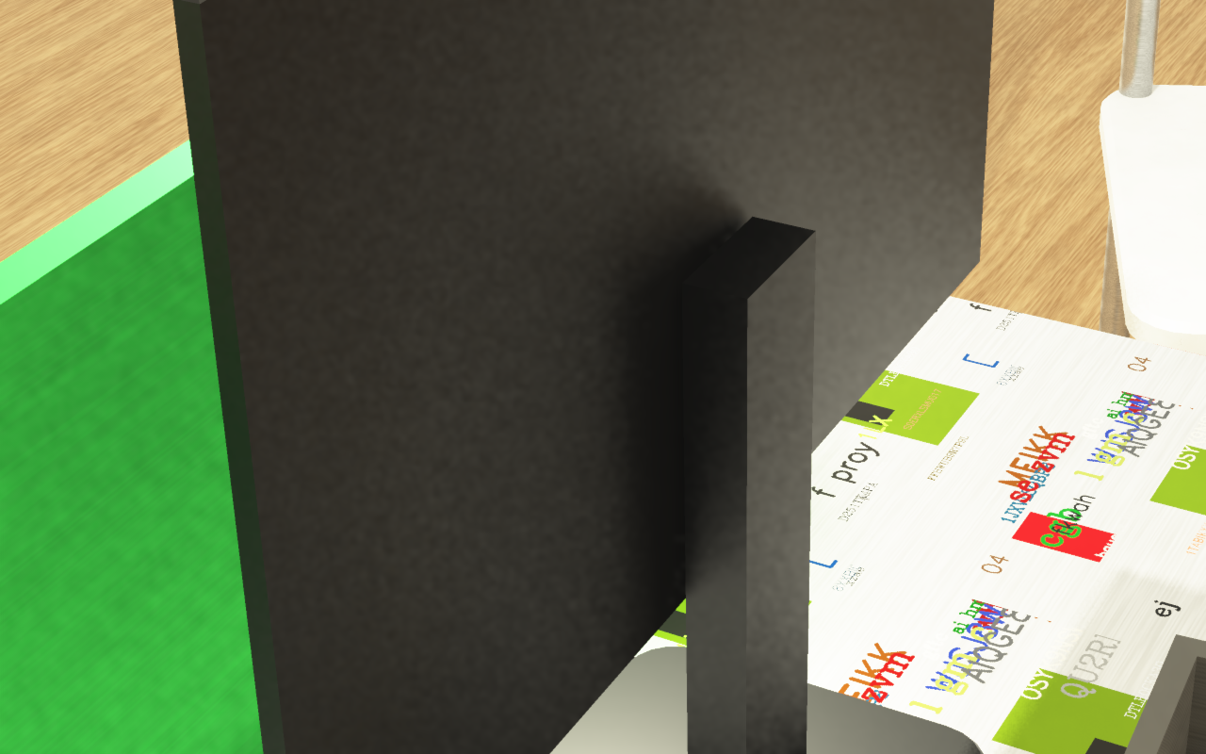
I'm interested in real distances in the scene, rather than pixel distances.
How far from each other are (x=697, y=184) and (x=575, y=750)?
312mm

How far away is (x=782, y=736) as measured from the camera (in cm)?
100.6

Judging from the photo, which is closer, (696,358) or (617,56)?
(617,56)

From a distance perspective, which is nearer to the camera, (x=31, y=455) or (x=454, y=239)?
(x=454, y=239)

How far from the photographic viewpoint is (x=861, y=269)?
104.0 cm

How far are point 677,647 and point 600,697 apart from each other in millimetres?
49

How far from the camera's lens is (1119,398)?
1.343 m

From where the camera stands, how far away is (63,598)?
952 millimetres

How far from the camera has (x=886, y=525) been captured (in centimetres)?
124.8

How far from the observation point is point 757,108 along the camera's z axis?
910mm

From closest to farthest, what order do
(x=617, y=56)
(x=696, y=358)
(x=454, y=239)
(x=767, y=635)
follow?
1. (x=454, y=239)
2. (x=617, y=56)
3. (x=696, y=358)
4. (x=767, y=635)

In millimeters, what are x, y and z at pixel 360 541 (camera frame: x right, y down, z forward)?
(-69, 47, 732)

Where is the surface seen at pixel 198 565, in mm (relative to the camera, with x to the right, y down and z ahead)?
(-161, 75, 1026)

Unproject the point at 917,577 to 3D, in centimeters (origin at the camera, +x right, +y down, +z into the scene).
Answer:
(14.8, 9.4, 121.1)

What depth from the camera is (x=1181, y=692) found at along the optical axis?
1.012m

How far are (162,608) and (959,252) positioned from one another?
1.266 ft

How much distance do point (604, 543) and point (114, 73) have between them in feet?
8.660

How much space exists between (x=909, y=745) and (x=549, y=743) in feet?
0.851

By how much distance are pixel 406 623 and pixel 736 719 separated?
235mm

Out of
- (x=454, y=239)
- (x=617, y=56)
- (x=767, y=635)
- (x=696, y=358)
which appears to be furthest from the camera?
(x=767, y=635)

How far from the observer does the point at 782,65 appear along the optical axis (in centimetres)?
92.1

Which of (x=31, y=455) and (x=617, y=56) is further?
(x=31, y=455)

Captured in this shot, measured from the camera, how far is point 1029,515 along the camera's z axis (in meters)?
1.253
